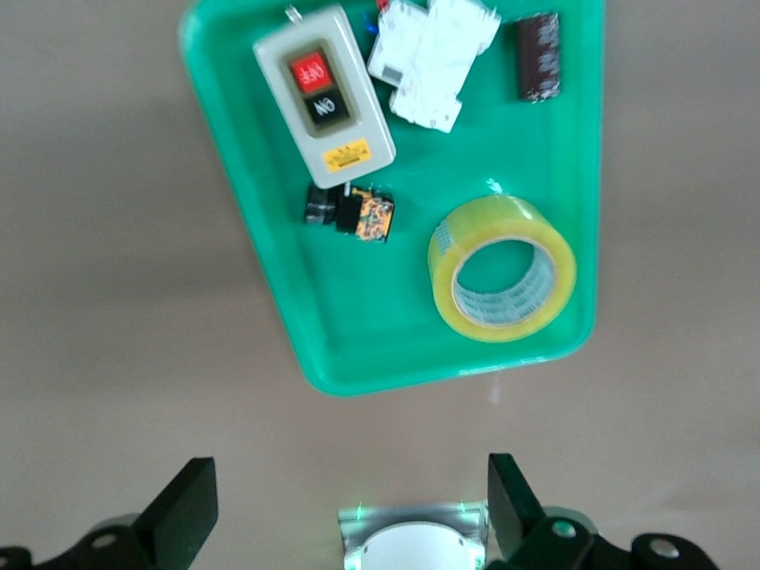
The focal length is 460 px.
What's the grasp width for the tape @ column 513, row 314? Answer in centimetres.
10.9 cm.
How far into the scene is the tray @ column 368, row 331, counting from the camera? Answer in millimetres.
433 mm.
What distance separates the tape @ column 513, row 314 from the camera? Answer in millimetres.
385 mm.
